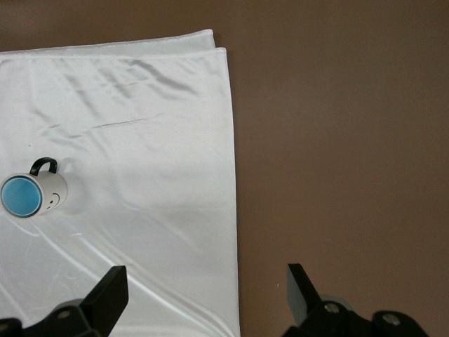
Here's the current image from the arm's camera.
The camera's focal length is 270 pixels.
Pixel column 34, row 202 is 90 millimeters above the work surface.
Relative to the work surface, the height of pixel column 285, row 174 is 0 millimeters.
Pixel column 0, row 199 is 96 millimeters above the work surface.
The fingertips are 437 millimeters off the work surface.
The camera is 592 millimeters above the work surface.
